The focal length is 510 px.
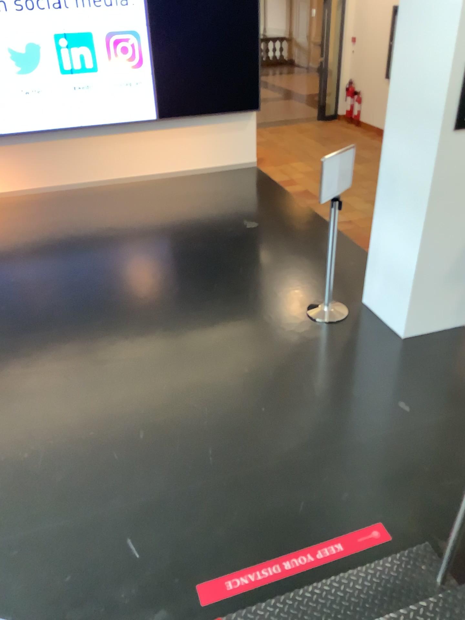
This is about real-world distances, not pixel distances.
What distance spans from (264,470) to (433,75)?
102 inches

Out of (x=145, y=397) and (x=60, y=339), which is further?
(x=60, y=339)

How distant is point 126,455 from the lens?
3.08 meters

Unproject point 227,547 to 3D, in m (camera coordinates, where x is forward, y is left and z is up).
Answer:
(2.53, 0.02, -1.21)

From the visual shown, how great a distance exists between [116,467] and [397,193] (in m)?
2.70

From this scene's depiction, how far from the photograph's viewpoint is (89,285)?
495cm

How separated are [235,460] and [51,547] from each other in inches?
42.5

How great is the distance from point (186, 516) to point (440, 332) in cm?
252

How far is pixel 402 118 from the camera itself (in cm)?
349

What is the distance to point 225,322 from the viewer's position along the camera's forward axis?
432cm

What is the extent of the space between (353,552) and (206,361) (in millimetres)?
1773

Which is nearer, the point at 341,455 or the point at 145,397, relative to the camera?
the point at 341,455

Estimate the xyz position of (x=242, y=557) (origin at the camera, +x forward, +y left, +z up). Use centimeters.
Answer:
(248, -5, -124)

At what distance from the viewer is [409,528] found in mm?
2604

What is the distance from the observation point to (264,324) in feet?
14.0

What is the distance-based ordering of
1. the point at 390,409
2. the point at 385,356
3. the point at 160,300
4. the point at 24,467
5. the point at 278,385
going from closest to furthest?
the point at 24,467
the point at 390,409
the point at 278,385
the point at 385,356
the point at 160,300

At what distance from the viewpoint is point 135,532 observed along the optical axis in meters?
2.62

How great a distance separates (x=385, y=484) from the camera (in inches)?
112

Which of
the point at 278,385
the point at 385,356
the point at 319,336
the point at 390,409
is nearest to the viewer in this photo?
the point at 390,409

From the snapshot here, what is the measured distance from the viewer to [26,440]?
3.19 metres

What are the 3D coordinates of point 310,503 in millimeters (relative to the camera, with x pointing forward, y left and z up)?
(2744, -423, -1080)

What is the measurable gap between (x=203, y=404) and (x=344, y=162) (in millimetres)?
2163

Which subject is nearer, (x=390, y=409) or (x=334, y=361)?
(x=390, y=409)
